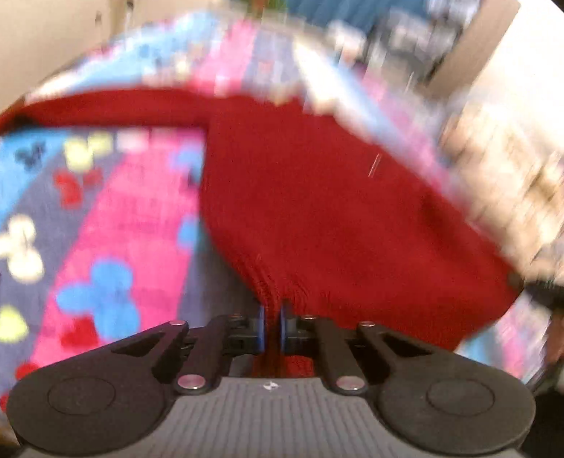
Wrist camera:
Find which of the point at [214, 44] and the point at [113, 388] lies farther from the camera.
Answer:
point at [214, 44]
Find which of the point at [435, 152] and the point at [86, 111] lies farther from the camera.
Answer:
point at [435, 152]
Find which of the point at [311, 420] and the point at [197, 288] lies farther from the camera.
Answer:
point at [197, 288]
